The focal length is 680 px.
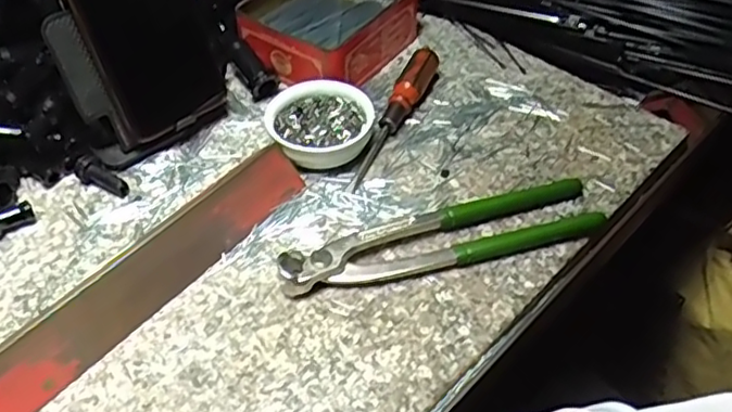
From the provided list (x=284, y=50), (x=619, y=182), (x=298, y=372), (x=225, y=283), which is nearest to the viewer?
(x=298, y=372)

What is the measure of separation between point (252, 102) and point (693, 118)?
0.335m

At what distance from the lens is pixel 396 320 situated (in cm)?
38.3

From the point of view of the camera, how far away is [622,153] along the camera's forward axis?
477mm

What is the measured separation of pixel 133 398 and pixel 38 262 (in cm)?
11.9

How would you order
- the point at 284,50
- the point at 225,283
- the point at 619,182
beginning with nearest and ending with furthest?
the point at 225,283, the point at 619,182, the point at 284,50

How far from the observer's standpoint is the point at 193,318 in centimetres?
38.4

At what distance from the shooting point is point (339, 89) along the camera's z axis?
485mm

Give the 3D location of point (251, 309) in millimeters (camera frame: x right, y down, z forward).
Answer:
(-65, 59, 389)

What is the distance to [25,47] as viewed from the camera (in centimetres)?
47.0

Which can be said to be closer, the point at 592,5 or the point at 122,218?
the point at 122,218

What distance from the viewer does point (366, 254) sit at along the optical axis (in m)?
0.417

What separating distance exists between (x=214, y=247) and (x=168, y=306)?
0.145 ft

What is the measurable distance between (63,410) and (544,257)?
0.920 ft

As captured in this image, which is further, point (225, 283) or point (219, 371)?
point (225, 283)

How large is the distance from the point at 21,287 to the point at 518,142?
0.336 metres

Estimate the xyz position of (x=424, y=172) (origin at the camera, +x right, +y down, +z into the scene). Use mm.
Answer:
(40, -23, 463)

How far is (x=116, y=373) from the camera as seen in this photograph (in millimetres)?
362

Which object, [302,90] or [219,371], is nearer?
[219,371]

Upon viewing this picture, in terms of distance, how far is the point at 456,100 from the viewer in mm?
517

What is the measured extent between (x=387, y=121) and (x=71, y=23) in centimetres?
21.3

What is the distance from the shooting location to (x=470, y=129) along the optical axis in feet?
1.611

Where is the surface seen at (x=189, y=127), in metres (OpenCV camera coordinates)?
(-0.125, -0.056, 0.483)
